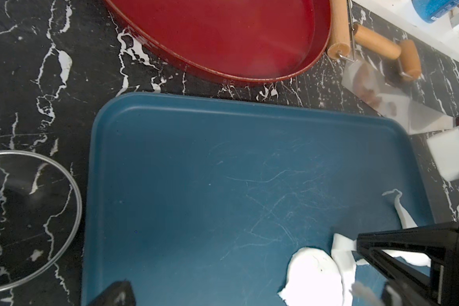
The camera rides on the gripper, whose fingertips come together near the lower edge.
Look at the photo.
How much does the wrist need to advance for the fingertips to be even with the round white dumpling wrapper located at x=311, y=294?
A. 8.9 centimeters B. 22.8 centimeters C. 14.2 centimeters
A

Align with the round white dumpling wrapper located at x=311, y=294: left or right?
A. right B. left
A

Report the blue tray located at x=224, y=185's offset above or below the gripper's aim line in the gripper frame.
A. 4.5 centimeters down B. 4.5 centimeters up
A

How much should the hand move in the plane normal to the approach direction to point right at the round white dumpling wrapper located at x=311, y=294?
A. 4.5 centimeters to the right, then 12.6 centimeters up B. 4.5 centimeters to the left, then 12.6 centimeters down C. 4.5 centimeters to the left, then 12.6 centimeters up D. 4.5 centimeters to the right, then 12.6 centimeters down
D

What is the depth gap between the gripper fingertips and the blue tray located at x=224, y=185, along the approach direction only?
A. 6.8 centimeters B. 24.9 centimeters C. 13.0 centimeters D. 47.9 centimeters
C

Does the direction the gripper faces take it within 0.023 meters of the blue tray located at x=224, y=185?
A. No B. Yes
A

